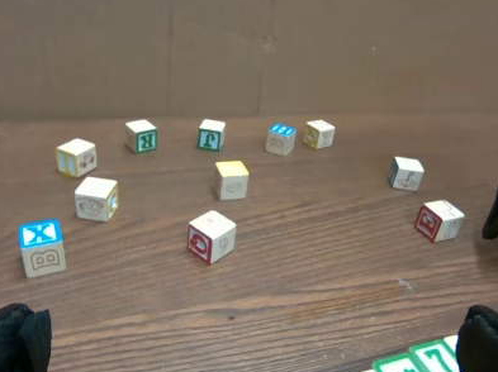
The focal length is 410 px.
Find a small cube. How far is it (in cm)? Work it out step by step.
Position in the image: (213, 230)
Edge pixels: (190, 222), (231, 250)
Size in pixels = √((231 − 190)² + (250 − 222)²) = 50 px
Physical size ≈ 4.4 cm
Distance = focal length × physical size / size in pixels = 410 × 4.4 / 50 = 36.1 cm
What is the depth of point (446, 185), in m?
0.535
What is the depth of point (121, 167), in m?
0.482
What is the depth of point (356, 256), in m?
0.390
